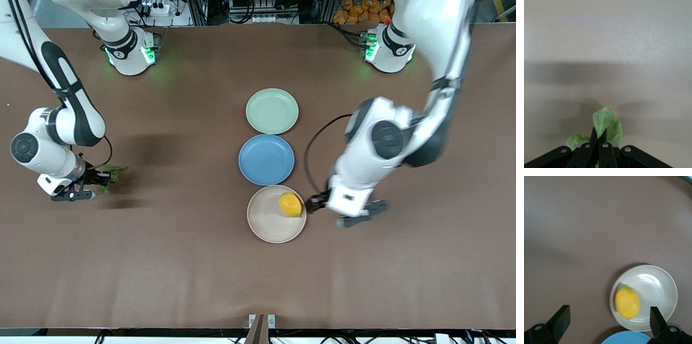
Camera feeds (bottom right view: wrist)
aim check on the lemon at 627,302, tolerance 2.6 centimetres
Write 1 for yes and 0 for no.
0
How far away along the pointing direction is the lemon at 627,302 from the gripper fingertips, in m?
0.175 metres
